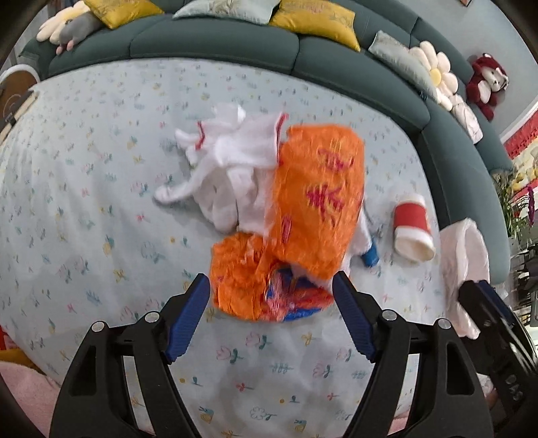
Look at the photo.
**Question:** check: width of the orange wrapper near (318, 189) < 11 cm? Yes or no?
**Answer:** yes

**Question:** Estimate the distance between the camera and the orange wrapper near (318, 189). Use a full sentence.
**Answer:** The distance between the lens and the orange wrapper near (318, 189) is 16 cm.

